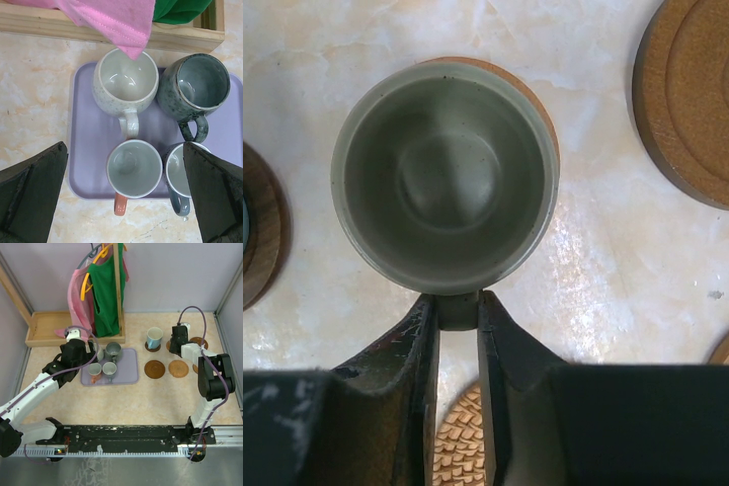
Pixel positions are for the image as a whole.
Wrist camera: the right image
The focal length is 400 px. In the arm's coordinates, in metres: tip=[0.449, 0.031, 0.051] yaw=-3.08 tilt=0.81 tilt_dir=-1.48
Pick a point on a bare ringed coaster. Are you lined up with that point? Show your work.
Bare ringed coaster: pixel (726, 101)
Spot straight below the gripper: (462, 299)
Gap right in the image ~ 0.108 m
Gap up in the image ~ 0.080 m
Image right, in the arm's axes = (cos(yaw), sin(yaw)) = (cos(-3.08), sin(-3.08)) = (-0.998, -0.062)
Image up, in the arm's axes = (-sin(yaw), cos(yaw)) = (0.062, -0.998)
Move = gap right * image right + gap up * image up = 0.108 * (-0.998, -0.062) + 0.080 * (0.062, -0.998) = (-0.103, -0.087) m
New position = tip + move = (0.449, 0.031) + (-0.103, -0.087) = (0.346, -0.056) m
Distance to move = sqrt((-0.103)**2 + (-0.087)**2) = 0.135 m
Lined up (within 0.02 m)? 0.135 >= 0.02, so no
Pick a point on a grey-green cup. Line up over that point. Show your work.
Grey-green cup: pixel (448, 177)
Spot straight below the gripper: (462, 299)
Gap right in the image ~ -0.005 m
Gap up in the image ~ 0.044 m
Image right, in the arm's axes = (cos(yaw), sin(yaw)) = (cos(-3.08), sin(-3.08)) = (-0.998, -0.062)
Image up, in the arm's axes = (-sin(yaw), cos(yaw)) = (0.062, -0.998)
Move = gap right * image right + gap up * image up = -0.005 * (-0.998, -0.062) + 0.044 * (0.062, -0.998) = (0.008, -0.044) m
New position = tip + move = (0.449, 0.031) + (0.008, -0.044) = (0.457, -0.013) m
Distance to move = sqrt(0.008**2 + (-0.044)**2) = 0.045 m
Lined up already (within 0.02 m)? 0.045 >= 0.02, so no
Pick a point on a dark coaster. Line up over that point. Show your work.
Dark coaster: pixel (263, 254)
Spot straight below the gripper: (462, 299)
Gap right in the image ~ -0.088 m
Gap up in the image ~ 0.014 m
Image right, in the arm's axes = (cos(yaw), sin(yaw)) = (cos(-3.08), sin(-3.08)) = (-0.998, -0.062)
Image up, in the arm's axes = (-sin(yaw), cos(yaw)) = (0.062, -0.998)
Move = gap right * image right + gap up * image up = -0.088 * (-0.998, -0.062) + 0.014 * (0.062, -0.998) = (0.089, -0.009) m
New position = tip + move = (0.449, 0.031) + (0.089, -0.009) = (0.538, 0.022) m
Distance to move = sqrt(0.089**2 + (-0.009)**2) = 0.089 m
Lined up already (within 0.02 m)? 0.089 >= 0.02, so no
